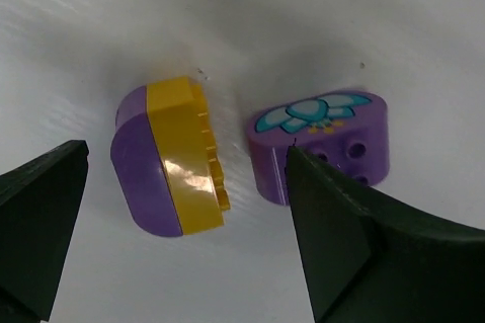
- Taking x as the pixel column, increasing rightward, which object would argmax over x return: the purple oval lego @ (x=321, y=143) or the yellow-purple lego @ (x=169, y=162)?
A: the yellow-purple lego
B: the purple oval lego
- B
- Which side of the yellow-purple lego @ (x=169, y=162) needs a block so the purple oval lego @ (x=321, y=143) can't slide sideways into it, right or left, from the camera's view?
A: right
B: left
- A
